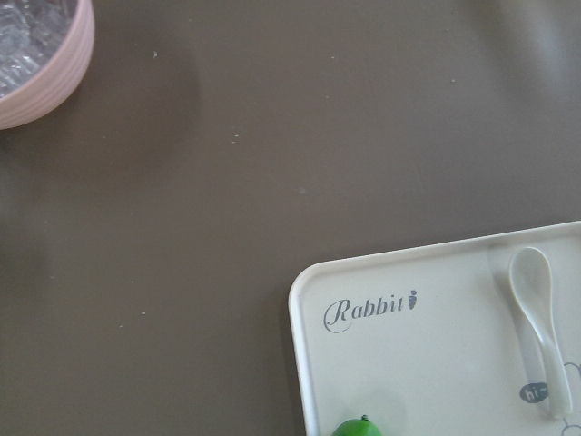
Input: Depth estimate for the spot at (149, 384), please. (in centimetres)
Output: Roughly 36.6 cm.
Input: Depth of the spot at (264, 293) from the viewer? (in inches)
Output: Roughly 15.1 in.
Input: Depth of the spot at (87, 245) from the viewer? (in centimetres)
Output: Roughly 38.9 cm.
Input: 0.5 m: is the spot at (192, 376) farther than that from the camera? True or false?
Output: False.
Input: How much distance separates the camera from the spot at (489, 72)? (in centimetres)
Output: Roughly 43.1 cm.
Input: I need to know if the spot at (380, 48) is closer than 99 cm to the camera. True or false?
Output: True.
